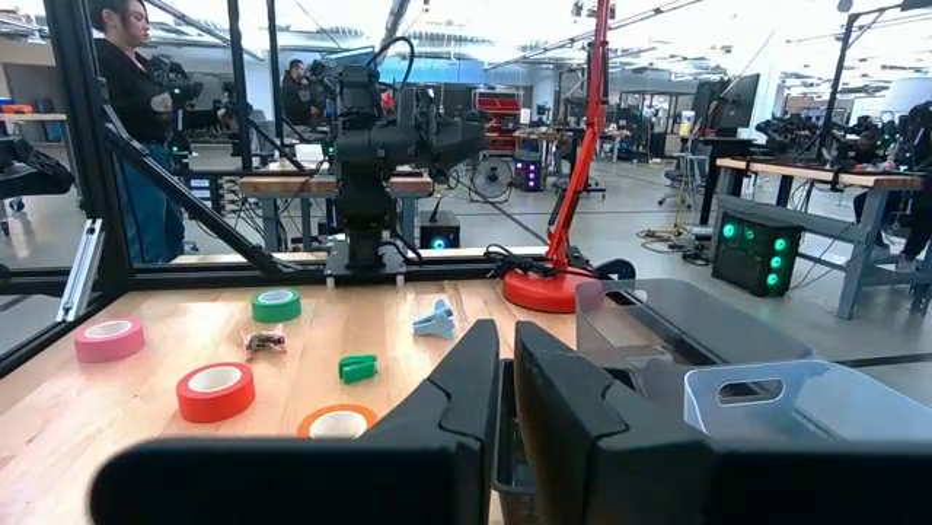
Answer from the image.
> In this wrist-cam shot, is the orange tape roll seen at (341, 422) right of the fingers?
no
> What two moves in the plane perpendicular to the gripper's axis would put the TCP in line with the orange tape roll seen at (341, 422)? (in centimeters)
11.0 centimeters to the left and 19.9 centimeters down.
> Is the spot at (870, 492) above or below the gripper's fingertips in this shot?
Below.
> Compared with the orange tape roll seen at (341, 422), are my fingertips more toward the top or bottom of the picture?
Top.
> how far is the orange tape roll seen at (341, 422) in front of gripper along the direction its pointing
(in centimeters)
Approximately 21.4 centimeters.
